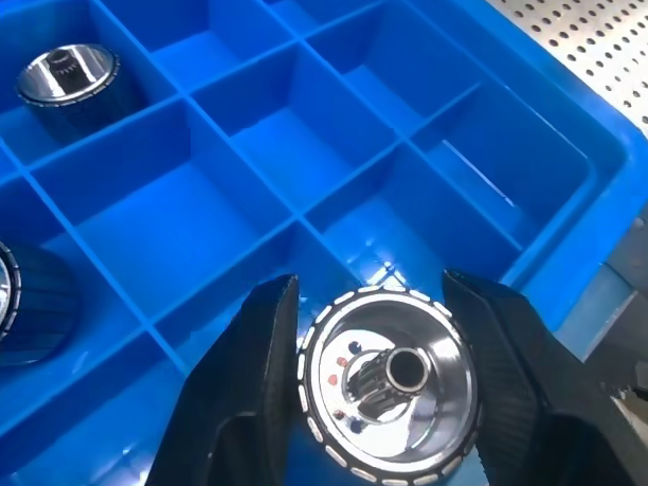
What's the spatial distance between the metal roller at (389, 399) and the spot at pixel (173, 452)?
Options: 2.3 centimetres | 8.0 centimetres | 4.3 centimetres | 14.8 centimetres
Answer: 4.3 centimetres
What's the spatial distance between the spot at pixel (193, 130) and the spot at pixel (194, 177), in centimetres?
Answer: 2.1 centimetres
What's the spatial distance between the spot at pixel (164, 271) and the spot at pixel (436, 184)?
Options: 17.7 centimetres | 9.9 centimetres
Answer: 9.9 centimetres
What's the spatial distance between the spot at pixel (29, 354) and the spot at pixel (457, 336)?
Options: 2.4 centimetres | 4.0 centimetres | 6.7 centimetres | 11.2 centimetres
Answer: 11.2 centimetres
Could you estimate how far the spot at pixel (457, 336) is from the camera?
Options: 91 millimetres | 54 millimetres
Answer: 91 millimetres
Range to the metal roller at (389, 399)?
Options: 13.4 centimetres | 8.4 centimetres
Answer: 8.4 centimetres
